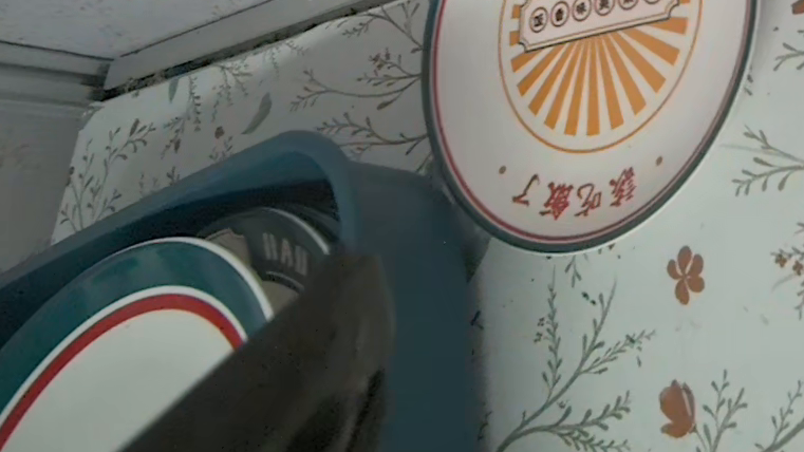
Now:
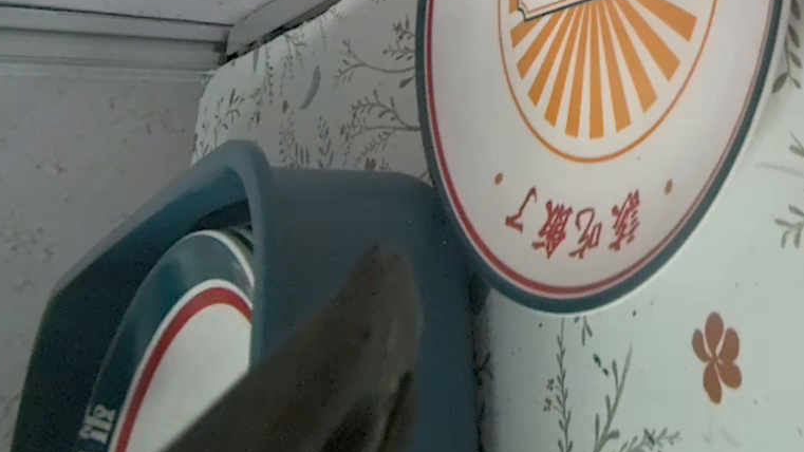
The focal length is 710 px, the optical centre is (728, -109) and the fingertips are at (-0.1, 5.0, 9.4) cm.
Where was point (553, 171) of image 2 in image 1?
[553, 161]
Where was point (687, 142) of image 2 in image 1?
[672, 132]
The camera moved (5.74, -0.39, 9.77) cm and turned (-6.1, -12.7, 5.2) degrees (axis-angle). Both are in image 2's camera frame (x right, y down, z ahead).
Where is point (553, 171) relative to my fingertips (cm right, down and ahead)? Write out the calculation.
Same point in image 1: (553, 161)
Lens distortion: small
Without the rotation = (553, 161) rotated by (6.1, 12.7, -5.2) degrees = (737, 79)
Parallax in x = 737 − 553 = 184 px
Pixels from centre = 737 − 728 = 9 px
Depth = (focal length × move right − pixels from centre × move ahead) / parallax = (710 × 5.74 − 9 × 9.77) / 184 = (4075.4 − 87.93) / 184 = 3987.47 / 184 = 21.7 cm
Right of the camera ≈ -5.4 cm
Down from the camera ≈ 8.0 cm
From the fingertips = (right, down, depth) − fingertips = (-5.4, 8.0, 21.7) − (-0.1, 5.0, 9.4) = (-5.3, 3.0, 12.3) cm
Would closing now pinch that exact spot? no
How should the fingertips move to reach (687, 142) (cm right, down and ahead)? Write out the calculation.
Same point in image 1: (672, 132)
Lens distortion: small
Without the rotation = (672, 132) rotated by (6.1, 12.7, -5.2) degrees = (848, 49)
Parallax in x = 848 − 687 = 161 px
Pixels from centre = 848 − 728 = 120 px
Depth = (focal length × move right − pixels from centre × move ahead) / parallax = (710 × 5.74 − 120 × 9.77) / 161 = (4075.4 − 1172.4) / 161 = 2903 / 161 = 18.0 cm
Right of the camera ≈ -1.1 cm
Down from the camera ≈ 6.0 cm
From the fingertips = (right, down, depth) − fingertips = (-1.1, 6.0, 18.0) − (-0.1, 5.0, 9.4) = (-1.0, 1.0, 8.6) cm
Would closing now pinch that exact spot? no
